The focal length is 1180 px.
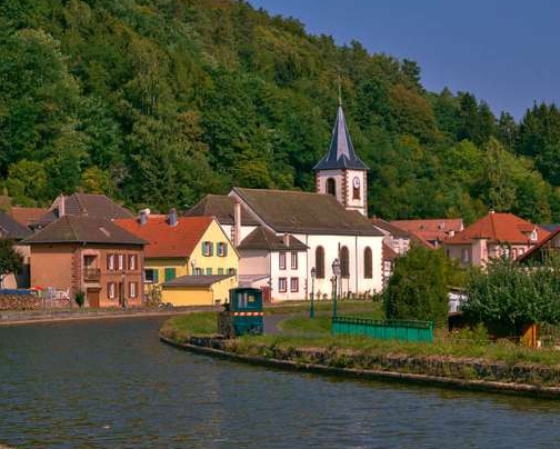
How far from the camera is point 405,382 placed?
39179mm

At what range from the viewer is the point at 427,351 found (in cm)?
4055

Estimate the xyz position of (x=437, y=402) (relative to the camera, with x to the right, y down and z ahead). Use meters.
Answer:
(4.44, 5.04, 33.01)

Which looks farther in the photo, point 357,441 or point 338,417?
point 338,417

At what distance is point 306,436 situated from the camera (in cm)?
2580

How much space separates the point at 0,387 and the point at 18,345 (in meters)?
20.4

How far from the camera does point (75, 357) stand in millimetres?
48848

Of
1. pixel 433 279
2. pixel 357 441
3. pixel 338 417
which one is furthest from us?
pixel 433 279

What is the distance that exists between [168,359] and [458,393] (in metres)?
16.5

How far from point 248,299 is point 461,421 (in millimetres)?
26326

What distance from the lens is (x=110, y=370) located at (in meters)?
42.7

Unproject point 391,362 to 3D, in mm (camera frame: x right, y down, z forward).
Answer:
(3926, 4866, 41242)

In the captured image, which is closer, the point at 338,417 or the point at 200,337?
the point at 338,417

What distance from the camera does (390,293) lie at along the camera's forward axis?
5428 centimetres

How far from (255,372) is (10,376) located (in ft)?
29.1

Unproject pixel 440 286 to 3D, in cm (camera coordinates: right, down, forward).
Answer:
(738, 283, 5395)

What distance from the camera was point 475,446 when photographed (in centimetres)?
2396

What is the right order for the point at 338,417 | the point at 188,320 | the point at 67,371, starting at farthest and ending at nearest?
the point at 188,320
the point at 67,371
the point at 338,417

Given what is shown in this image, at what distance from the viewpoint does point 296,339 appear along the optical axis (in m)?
48.3

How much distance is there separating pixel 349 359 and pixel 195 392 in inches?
348

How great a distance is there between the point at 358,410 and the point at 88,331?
1533 inches

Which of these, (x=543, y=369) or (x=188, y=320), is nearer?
(x=543, y=369)

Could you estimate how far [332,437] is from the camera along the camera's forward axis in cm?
2559
